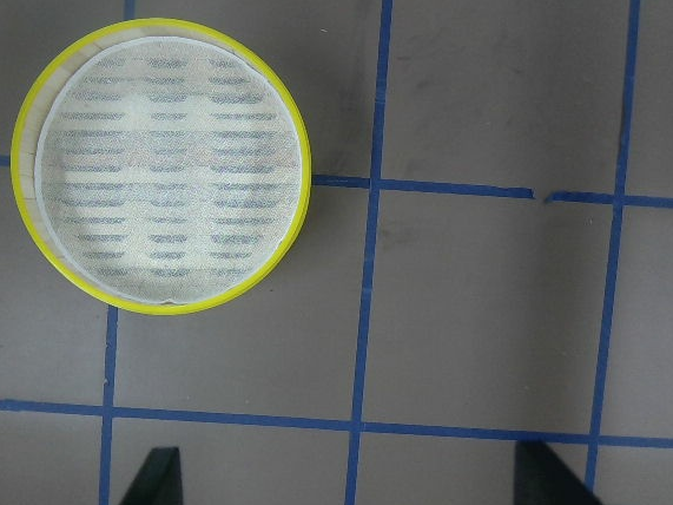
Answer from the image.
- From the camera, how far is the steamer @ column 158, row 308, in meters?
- 0.427 m from the camera.
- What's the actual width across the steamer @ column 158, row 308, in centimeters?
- 23.1 cm or so.
